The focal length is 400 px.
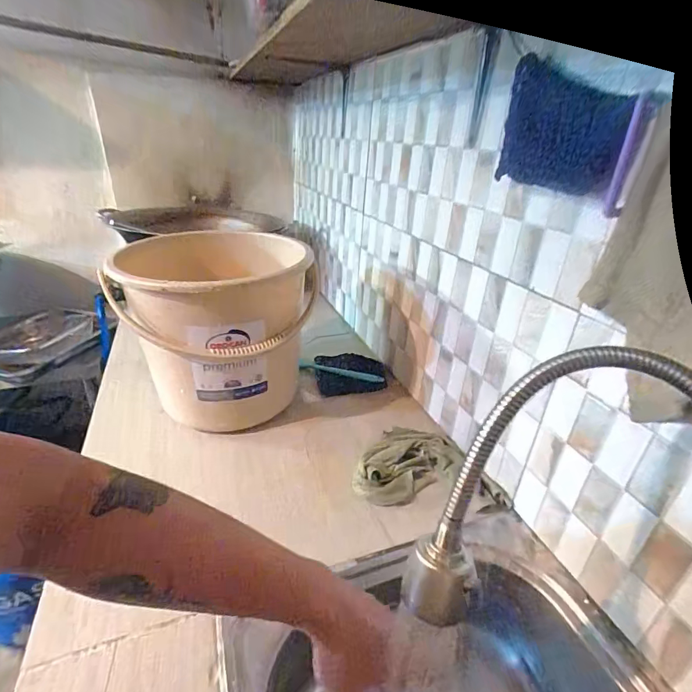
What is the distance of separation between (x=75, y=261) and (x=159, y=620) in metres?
1.228

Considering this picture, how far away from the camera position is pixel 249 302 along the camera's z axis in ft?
1.842

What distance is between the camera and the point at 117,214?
3.763 feet

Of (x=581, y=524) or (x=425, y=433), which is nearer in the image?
(x=581, y=524)

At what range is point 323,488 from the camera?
0.586m

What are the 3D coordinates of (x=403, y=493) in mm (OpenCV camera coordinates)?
(83, 215, 585)

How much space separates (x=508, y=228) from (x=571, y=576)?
428 millimetres

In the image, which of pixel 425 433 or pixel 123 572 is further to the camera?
pixel 425 433

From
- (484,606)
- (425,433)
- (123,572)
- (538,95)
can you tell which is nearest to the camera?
(123,572)

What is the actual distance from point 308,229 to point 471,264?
771mm

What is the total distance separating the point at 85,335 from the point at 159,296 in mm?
685

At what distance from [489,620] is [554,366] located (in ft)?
1.373

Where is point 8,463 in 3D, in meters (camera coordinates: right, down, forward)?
(-0.215, 0.075, 0.256)

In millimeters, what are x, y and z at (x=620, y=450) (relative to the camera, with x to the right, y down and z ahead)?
(278, 106, 406)

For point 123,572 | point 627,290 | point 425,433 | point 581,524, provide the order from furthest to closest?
point 425,433 → point 581,524 → point 627,290 → point 123,572

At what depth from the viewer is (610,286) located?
374mm

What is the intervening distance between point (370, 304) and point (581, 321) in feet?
1.733

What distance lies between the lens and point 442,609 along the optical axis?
0.289 metres

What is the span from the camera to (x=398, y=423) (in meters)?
0.716

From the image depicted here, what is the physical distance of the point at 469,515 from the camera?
0.563 m

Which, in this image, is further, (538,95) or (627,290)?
(538,95)

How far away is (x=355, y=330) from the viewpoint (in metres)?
1.050

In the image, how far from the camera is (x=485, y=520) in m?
0.561
